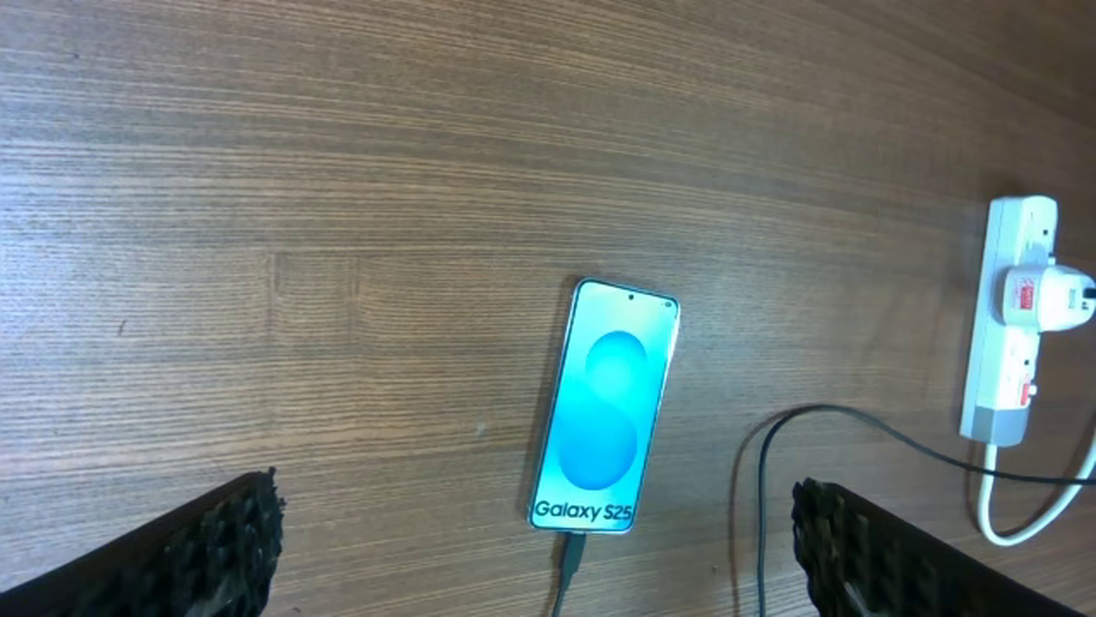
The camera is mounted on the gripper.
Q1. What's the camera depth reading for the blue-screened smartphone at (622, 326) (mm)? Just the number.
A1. 324

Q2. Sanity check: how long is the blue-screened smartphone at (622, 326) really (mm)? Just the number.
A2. 145

